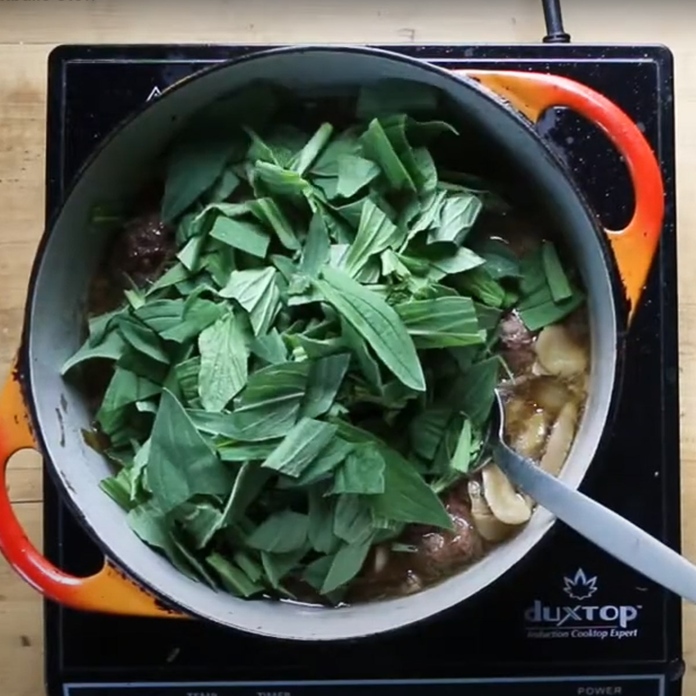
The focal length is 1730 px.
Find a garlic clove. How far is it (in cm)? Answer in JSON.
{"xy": [504, 497], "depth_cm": 77.8}
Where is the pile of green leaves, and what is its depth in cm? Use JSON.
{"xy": [310, 343], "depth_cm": 75.4}
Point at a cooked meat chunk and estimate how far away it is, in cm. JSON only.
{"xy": [446, 542], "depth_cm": 78.4}
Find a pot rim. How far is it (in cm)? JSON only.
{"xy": [239, 60], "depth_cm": 74.1}
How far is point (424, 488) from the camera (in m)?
0.753
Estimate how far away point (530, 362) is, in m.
0.792
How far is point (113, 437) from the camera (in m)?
0.800
